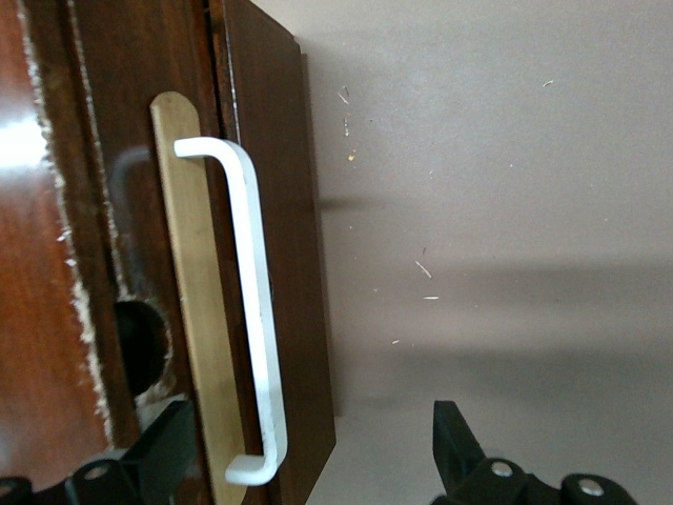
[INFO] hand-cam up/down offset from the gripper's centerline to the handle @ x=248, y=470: down: 4.4 cm
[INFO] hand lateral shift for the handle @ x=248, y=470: left: 3.4 cm
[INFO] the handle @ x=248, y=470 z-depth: 19.6 cm
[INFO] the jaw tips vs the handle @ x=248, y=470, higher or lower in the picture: higher
